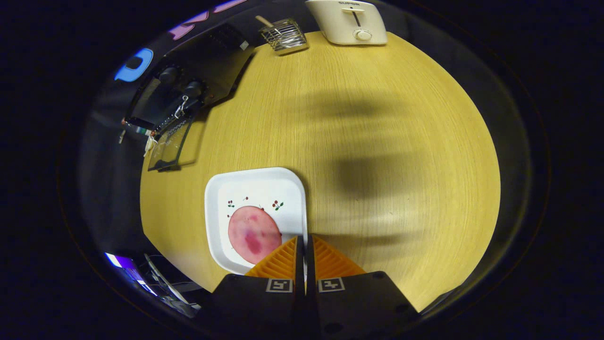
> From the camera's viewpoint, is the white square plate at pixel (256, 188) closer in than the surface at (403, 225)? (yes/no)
no
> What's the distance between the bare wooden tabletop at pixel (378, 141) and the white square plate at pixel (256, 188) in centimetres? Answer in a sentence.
A string stretched from the bare wooden tabletop at pixel (378, 141) to the white square plate at pixel (256, 188) would measure 14.3 cm.
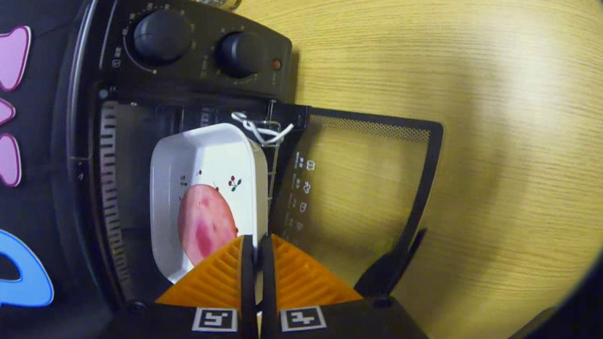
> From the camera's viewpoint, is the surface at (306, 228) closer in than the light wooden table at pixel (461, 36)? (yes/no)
no
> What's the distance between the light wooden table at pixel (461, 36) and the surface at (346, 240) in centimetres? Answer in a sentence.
A string stretched from the light wooden table at pixel (461, 36) to the surface at (346, 240) would measure 19.6 cm.
